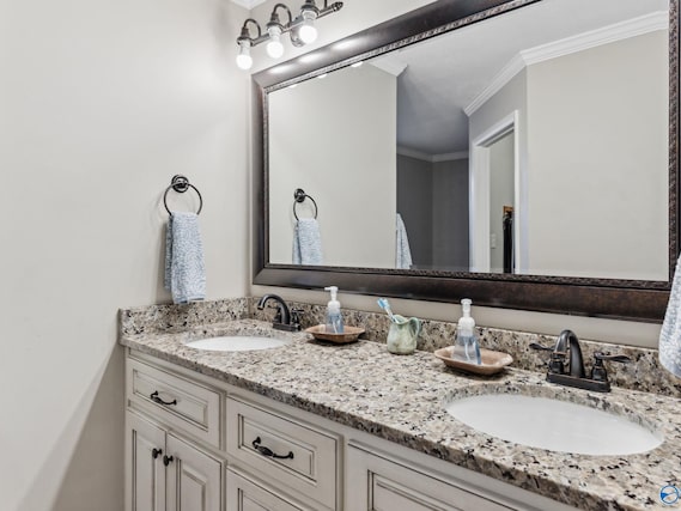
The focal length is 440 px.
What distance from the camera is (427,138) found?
1.53 m

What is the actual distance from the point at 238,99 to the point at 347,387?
1.54m

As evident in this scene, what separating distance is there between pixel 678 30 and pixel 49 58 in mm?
1861

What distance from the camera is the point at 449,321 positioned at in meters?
1.43

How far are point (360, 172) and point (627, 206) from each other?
0.93 metres

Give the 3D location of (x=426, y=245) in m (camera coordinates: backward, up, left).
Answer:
(-1.51, 0.03, -0.30)

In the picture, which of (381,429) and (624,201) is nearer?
(381,429)

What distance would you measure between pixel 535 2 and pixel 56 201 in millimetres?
1647

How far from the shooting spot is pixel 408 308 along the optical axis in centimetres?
154

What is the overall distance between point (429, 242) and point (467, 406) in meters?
0.62

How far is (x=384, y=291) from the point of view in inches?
63.1

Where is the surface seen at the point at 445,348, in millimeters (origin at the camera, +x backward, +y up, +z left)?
(-1330, -283, -320)

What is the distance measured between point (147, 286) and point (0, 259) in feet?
1.59

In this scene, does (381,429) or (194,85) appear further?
(194,85)

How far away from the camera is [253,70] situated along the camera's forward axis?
6.91ft

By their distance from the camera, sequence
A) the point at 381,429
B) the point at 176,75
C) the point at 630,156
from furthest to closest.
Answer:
the point at 176,75 → the point at 630,156 → the point at 381,429

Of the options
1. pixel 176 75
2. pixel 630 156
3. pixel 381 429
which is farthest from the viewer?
pixel 176 75

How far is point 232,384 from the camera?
1208 millimetres

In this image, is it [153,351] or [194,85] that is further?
[194,85]

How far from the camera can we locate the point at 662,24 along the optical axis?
1.03 meters

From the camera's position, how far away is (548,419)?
1.01 metres

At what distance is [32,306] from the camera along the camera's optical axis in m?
1.50

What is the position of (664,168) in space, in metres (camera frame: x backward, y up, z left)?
(-1.03, 0.21, -0.77)
